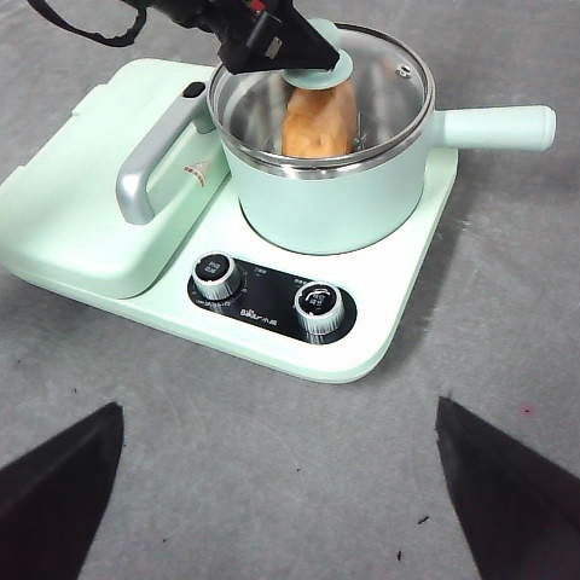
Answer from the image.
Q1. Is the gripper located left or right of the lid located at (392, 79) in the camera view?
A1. Left.

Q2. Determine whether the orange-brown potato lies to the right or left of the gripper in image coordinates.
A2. Right.

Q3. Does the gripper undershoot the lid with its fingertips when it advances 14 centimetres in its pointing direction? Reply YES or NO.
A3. YES.

